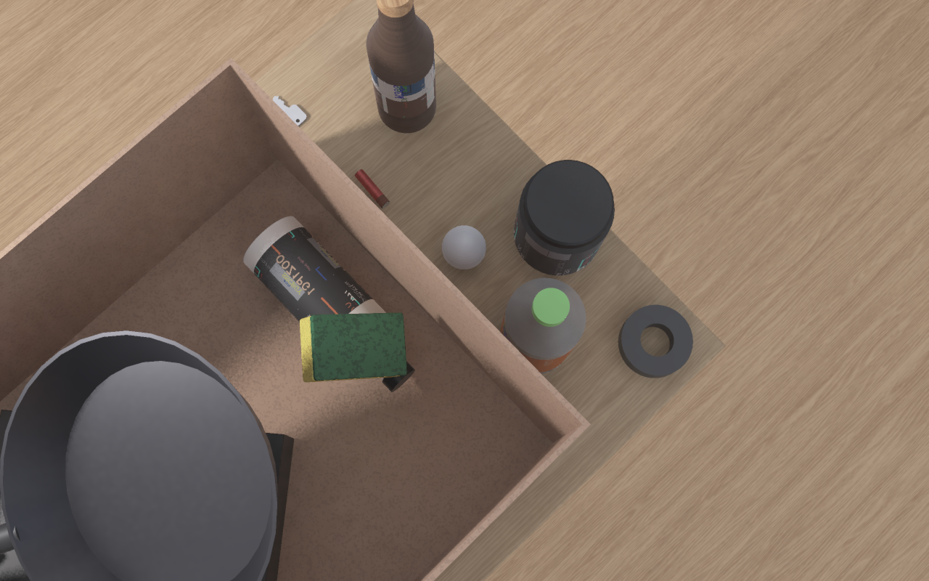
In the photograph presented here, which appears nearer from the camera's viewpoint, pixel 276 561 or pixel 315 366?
pixel 315 366

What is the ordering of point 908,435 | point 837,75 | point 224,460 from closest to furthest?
point 224,460, point 908,435, point 837,75

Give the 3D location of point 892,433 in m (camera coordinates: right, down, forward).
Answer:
(0.800, 0.267, 1.846)

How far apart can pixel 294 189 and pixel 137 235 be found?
167mm

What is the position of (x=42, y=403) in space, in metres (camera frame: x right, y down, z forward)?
(-0.327, 0.087, 0.765)

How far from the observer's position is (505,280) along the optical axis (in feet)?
3.185

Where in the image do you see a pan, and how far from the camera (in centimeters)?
(136,468), 77.3 centimeters

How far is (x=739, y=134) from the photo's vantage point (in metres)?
1.969

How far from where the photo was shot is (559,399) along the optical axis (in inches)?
28.59

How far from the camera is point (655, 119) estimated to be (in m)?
1.974

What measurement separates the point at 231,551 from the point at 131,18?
1.546m

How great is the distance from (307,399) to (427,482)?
13.9 centimetres

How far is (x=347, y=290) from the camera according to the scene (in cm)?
90.3

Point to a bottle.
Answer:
[544, 322]

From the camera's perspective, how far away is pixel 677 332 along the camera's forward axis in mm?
942

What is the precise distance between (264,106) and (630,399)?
0.435 metres

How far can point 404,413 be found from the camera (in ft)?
3.079

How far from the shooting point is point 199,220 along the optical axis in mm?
963

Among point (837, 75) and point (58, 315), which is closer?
point (58, 315)
